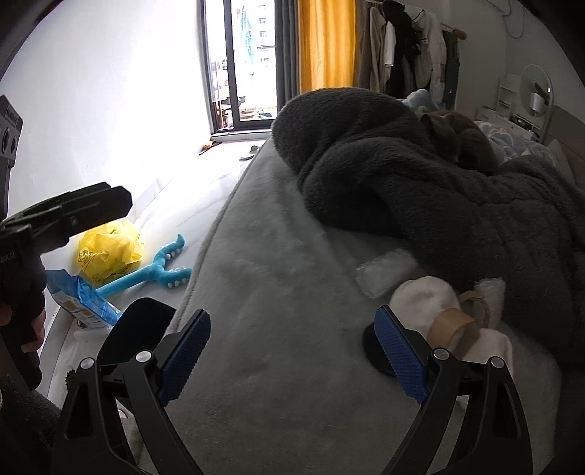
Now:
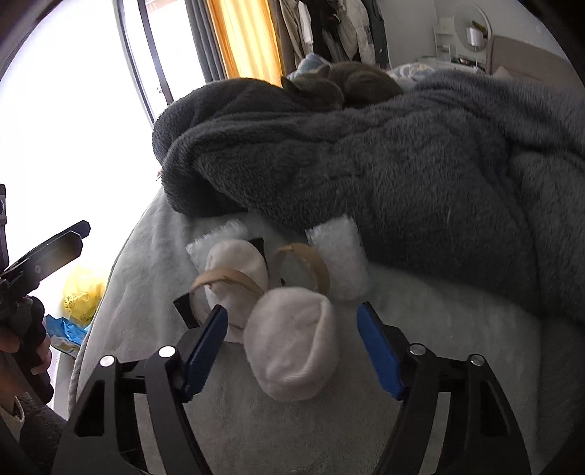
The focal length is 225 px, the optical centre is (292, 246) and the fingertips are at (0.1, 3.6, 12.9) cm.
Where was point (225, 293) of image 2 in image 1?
[462, 330]
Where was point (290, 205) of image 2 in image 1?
[463, 255]
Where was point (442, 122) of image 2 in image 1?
[545, 216]
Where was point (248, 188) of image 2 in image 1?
[437, 229]
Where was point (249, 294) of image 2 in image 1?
[470, 332]
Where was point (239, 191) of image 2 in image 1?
[427, 228]
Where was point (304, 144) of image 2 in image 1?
[466, 200]
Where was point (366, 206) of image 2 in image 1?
[506, 272]
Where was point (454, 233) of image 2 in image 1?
[544, 303]
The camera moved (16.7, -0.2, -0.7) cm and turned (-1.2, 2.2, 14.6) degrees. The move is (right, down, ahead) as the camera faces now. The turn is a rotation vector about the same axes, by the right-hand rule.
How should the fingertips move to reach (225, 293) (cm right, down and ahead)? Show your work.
Match in image 1: (462, 330)
Lens distortion: too large to triangulate
Depth: about 14.1 cm
Right of the camera: about -4.3 cm
Down from the camera: about 3.1 cm
From the fingertips = (right, down, depth) - fingertips = (-4.3, 3.1, 14.1) - (0.1, 3.6, 12.9) = (-4.4, -0.5, 1.2) cm
If I closed now, would that point be between the fingertips? maybe
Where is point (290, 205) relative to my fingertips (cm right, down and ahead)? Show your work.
Match in image 1: (463, 255)
Lens distortion: too large to triangulate
Depth: about 19.6 cm
Right of the camera = (x - centre x) * depth / focal length = (290 - 292) * 19.6 / 225 = -0.2 cm
Down from the camera = (y - centre y) * depth / focal length = (205 - 246) * 19.6 / 225 = -3.6 cm
From the fingertips = (right, down, depth) - fingertips = (-0.2, -3.6, 19.6) - (0.1, 3.6, 12.9) = (-0.3, -7.2, 6.7) cm
If I closed now, would that point be between the fingertips? no
